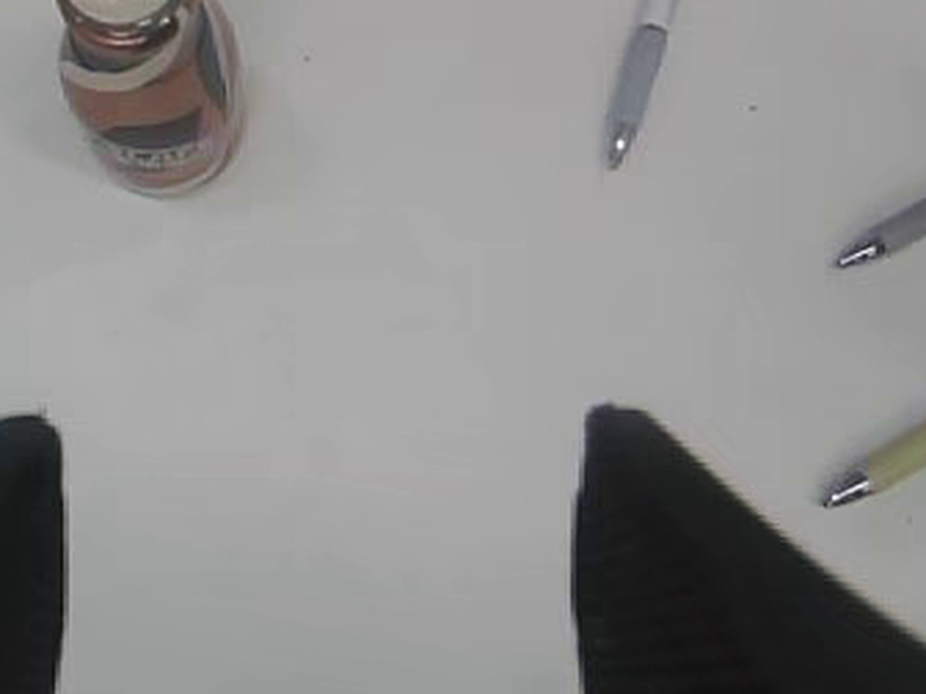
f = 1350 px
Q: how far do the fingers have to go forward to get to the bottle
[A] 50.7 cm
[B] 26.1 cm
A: B
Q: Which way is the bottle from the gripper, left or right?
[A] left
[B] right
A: A
